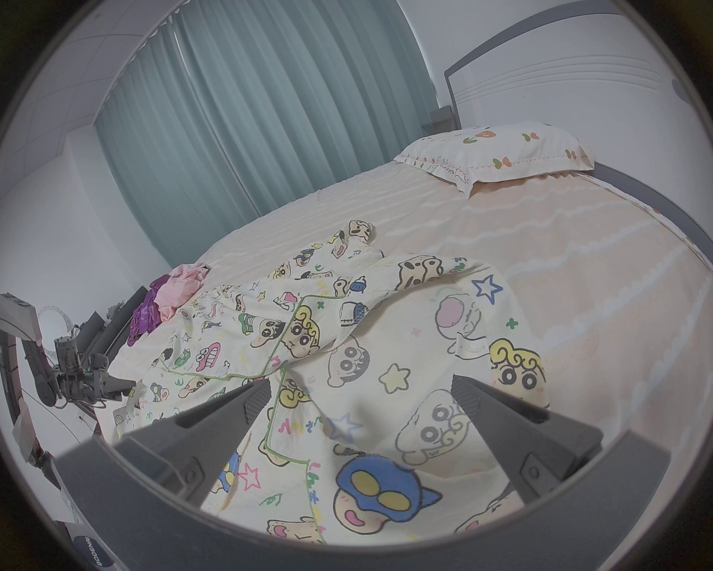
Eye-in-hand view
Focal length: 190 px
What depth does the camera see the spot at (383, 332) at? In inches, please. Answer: About 6.3 in.
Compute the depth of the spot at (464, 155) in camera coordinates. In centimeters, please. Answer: That's 31.0 cm.
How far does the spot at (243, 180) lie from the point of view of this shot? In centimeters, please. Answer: The spot at (243, 180) sits about 134.0 cm away.
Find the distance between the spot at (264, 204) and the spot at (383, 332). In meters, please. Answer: That's roughly 1.722 m.
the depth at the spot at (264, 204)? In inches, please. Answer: Estimated at 58.4 in.
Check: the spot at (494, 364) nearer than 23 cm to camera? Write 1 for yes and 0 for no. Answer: 1
